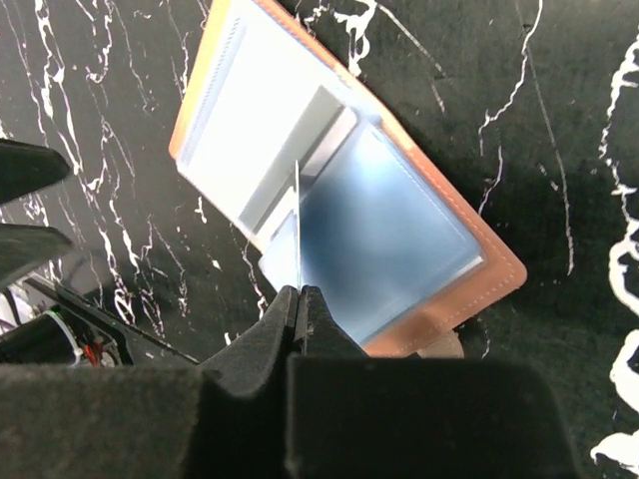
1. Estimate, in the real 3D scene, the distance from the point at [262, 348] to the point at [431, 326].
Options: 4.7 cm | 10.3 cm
10.3 cm
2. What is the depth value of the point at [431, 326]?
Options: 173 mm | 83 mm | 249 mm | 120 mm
173 mm
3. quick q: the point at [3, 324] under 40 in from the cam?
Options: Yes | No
Yes
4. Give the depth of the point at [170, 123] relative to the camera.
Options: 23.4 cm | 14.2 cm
23.4 cm
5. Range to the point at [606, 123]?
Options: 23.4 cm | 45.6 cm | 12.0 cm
12.0 cm
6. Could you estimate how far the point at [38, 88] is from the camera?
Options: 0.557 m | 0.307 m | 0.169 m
0.307 m
